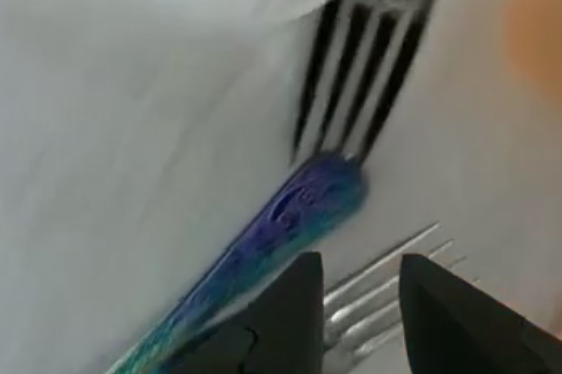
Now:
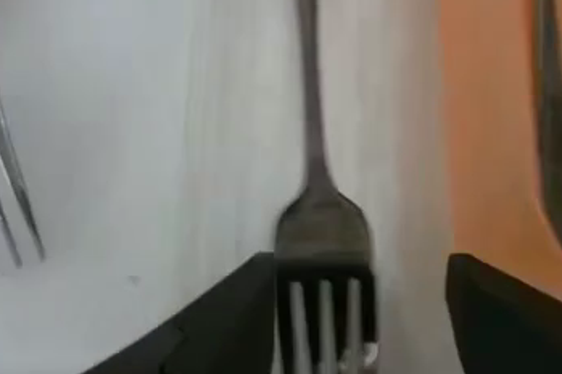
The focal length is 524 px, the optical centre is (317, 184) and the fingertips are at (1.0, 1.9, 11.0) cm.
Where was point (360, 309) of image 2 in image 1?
[395, 52]
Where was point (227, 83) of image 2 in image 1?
out of view
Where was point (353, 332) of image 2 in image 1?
[380, 82]
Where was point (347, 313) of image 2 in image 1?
[382, 60]
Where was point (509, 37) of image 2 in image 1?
out of view
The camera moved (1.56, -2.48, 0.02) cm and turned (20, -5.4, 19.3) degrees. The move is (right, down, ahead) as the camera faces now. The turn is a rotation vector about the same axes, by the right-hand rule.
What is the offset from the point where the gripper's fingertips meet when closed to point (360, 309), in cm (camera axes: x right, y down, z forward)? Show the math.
Same point in image 1: (395, 52)
Lens distortion: small
With the camera's turn undone = (395, 52) rotated by (-20, 5.4, -19.3) degrees = (425, 208)
Parallax in y = 208 - 309 = -101 px
Pixels from centre = 208 - 184 = 24 px
Depth = (focal length * move down - pixels from centre * move ahead) / parallax = (524 * (-2.48) - 24 * 0.02) / (-101) = (-1299.52 - 0.48) / (-101) = -1300 / (-101) = 12.9 cm
Right of the camera = (x - centre x) * depth / focal length = (360 - 317) * 12.9 / 524 = 1.1 cm
Down from the camera = (y - centre y) * depth / focal length = (309 - 184) * 12.9 / 524 = 3.1 cm
Offset = (right, down, depth) - fingertips = (1.1, 3.1, 12.9) - (1.0, 1.9, 11.0) = (0.1, 1.2, 1.9) cm
Is that point where the fingertips would close? maybe
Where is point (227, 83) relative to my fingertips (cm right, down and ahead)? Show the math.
Same point in image 1: out of view, so can't triangulate
Depth by eye ≈ 16.2 cm
Right of the camera = (x - centre x) * depth / focal length = (227 - 317) * 16.2 / 524 = -2.8 cm
Down from the camera = (y - centre y) * depth / focal length = (83 - 184) * 16.2 / 524 = -3.1 cm
Offset = (right, down, depth) - fingertips = (-2.8, -3.1, 16.2) - (1.0, 1.9, 11.0) = (-3.8, -5.0, 5.2) cm
Is that point where the fingertips would close? no
